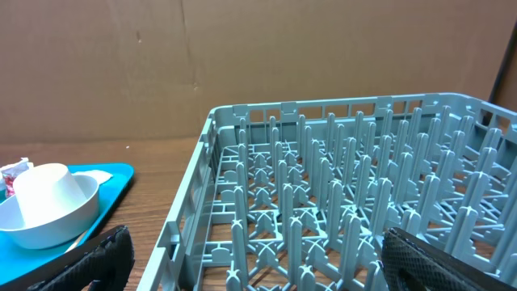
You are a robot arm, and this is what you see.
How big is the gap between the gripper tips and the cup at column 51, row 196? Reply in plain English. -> I estimate 34.9 cm.
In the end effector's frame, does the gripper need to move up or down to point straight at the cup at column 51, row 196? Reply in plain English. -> You'd move down.
